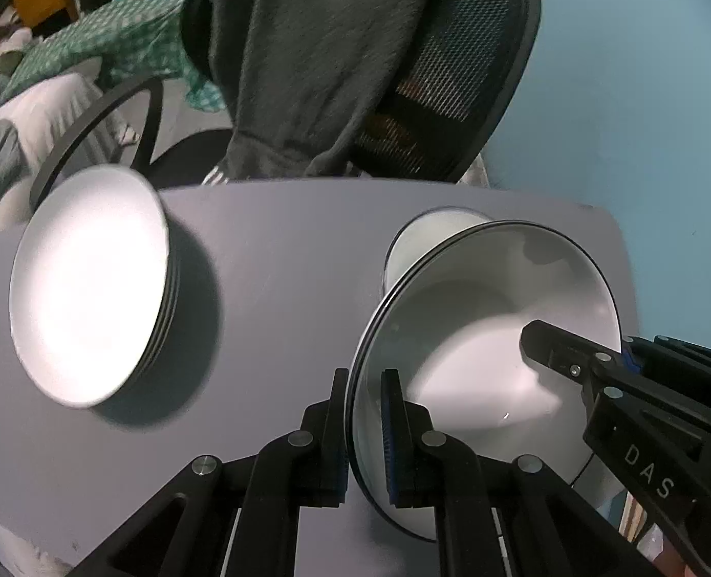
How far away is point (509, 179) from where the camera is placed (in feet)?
1.799

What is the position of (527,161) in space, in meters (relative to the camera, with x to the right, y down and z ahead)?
(0.313, -0.236, 0.481)

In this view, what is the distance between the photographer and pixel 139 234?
7.46 inches

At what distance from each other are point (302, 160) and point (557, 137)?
0.410m

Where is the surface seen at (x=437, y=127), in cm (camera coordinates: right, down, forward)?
(8.5, -16.8, 28.9)

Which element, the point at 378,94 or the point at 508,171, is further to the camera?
the point at 508,171

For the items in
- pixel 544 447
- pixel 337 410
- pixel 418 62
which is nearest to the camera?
pixel 337 410

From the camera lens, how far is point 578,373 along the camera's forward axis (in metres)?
0.097

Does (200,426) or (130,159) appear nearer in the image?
(200,426)

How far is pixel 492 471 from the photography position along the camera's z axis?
2.48 inches

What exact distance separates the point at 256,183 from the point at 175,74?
4.193 feet

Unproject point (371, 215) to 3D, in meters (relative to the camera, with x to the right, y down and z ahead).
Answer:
(0.013, -0.057, 0.241)

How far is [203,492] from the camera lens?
53 millimetres

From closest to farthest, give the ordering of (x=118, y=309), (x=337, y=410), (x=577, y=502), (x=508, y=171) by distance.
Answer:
(x=577, y=502) → (x=337, y=410) → (x=118, y=309) → (x=508, y=171)

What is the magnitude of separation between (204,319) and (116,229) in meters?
0.105

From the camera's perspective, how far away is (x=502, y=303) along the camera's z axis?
5.29 inches

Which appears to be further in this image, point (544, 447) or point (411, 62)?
point (411, 62)

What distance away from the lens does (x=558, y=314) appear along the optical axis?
0.413 feet

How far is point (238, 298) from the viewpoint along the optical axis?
211 millimetres

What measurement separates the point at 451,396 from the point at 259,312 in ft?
0.455

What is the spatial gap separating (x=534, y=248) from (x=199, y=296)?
0.685ft

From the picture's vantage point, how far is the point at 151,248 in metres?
0.189

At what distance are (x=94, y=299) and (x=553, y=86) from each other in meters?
0.655
